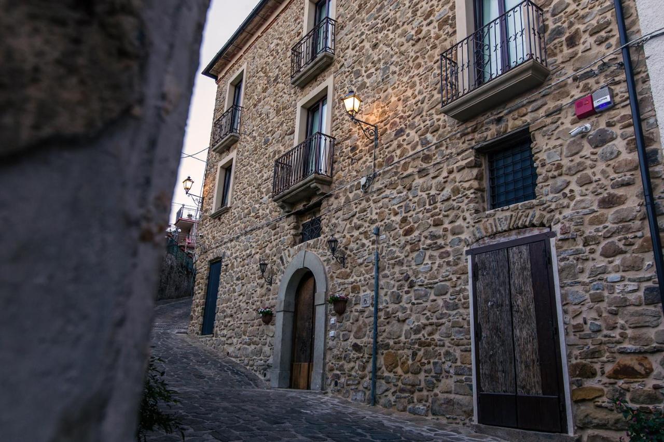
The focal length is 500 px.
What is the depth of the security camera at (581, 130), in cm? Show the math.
Opposite edges: (569, 134), (591, 126)
True span ≈ 24.5 cm
Span in the image = √((591 - 569)² + (134 - 126)²) = 23 px
Depth = focal length × true span / span in the image = 500 × 24.5 / 23 = 532.6 cm
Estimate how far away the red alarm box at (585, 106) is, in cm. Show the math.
Opposite edges: (581, 97), (586, 117)
True span ≈ 20.9 cm
Span in the image = √((586 - 581)² + (117 - 97)²) = 21 px
Depth = focal length × true span / span in the image = 500 × 20.9 / 21 = 497.6 cm
